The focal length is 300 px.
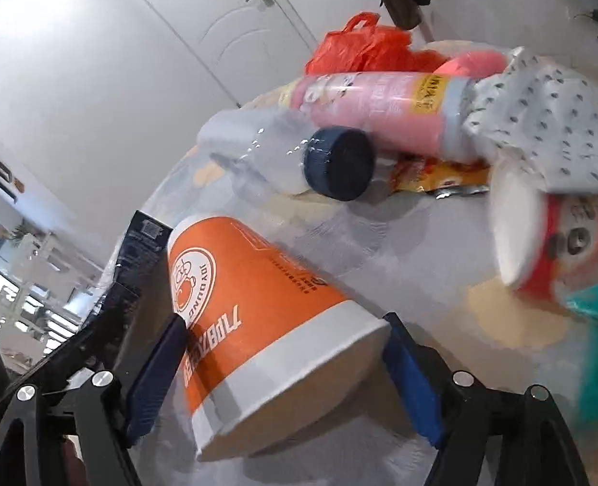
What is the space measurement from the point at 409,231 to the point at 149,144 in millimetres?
1983

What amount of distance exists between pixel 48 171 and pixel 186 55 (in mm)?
1295

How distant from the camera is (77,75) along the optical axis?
1.210 meters

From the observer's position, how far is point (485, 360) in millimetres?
87

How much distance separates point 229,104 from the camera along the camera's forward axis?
215.3 centimetres

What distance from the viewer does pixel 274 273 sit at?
10.2 centimetres

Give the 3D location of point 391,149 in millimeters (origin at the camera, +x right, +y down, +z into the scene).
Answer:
(49, -49, 144)

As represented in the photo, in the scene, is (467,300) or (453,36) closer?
(467,300)

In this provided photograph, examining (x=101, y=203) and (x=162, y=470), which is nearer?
(x=162, y=470)

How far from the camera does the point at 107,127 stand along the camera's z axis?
145.1 cm

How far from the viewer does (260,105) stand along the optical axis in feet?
1.039

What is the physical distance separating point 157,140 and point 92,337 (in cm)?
194.8

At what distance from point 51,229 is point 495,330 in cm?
276.6

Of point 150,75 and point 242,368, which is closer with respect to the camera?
point 242,368

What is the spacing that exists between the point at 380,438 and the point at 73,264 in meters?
2.701

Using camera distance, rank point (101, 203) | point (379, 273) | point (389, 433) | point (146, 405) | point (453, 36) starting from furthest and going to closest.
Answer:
point (101, 203)
point (453, 36)
point (379, 273)
point (389, 433)
point (146, 405)

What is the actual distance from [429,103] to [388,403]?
12.3 cm

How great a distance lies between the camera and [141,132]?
1.643m

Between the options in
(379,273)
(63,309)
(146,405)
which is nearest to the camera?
(146,405)

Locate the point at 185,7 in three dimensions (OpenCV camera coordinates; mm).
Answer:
(-746, -1600, 1423)

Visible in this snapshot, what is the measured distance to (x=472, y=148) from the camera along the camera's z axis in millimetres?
103

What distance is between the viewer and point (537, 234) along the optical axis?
0.064m

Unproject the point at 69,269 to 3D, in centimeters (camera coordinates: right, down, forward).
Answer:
(-194.3, 22.5, 195.7)
